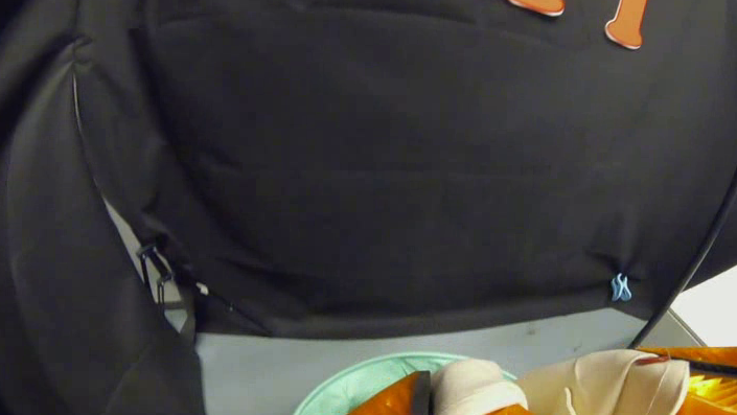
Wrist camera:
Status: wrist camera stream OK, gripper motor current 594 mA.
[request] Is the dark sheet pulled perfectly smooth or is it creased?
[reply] It is creased, with visible folds and wrinkles.
[request] Checking: how far is the grey floor seen at (252, 378) from my camera right now?
[reply] approximately 32.5 inches
[request] What's the distance from my viewpoint to the spot at (248, 300)?
[reply] approximately 36.0 inches
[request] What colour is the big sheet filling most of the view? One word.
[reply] Black
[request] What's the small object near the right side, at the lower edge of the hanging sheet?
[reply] a small clip or peg
[request] closest to cam between the spot at (430, 314) and the spot at (459, 258)?
[reply] the spot at (459, 258)
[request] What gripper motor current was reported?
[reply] 594 mA
[request] Which of these two is further from the camera: the spot at (572, 299), the spot at (185, 84)?
[reply] the spot at (572, 299)
